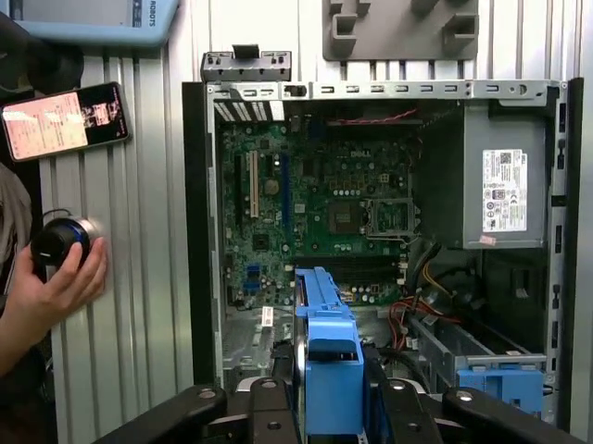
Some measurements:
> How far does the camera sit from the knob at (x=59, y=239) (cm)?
45.8 centimeters
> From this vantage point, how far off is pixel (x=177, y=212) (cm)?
50.1 centimeters
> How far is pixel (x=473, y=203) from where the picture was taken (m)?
0.346 meters
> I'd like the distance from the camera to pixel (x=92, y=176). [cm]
49.7 centimeters
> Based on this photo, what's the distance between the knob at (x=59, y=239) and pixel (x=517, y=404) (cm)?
54.8 centimeters
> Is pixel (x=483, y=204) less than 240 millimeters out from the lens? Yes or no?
No
